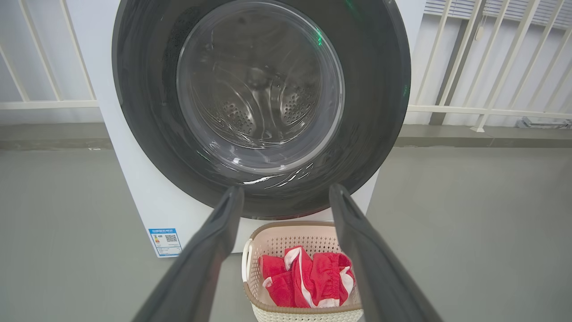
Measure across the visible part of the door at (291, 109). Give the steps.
Actual size ≈ 52.6 cm
Opposite edges: (121, 109), (406, 109)
Apparent size = 406 - 121 = 285 px
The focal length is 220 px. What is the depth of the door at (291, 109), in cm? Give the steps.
Distance from the camera = focal length × actual size / apparent size = 220 × 52.6 / 285 = 40.6 cm
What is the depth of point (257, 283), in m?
0.531
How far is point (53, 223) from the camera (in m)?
0.763
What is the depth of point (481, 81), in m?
1.538
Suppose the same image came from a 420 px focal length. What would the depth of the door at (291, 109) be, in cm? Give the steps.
Distance from the camera = focal length × actual size / apparent size = 420 × 52.6 / 285 = 77.5 cm
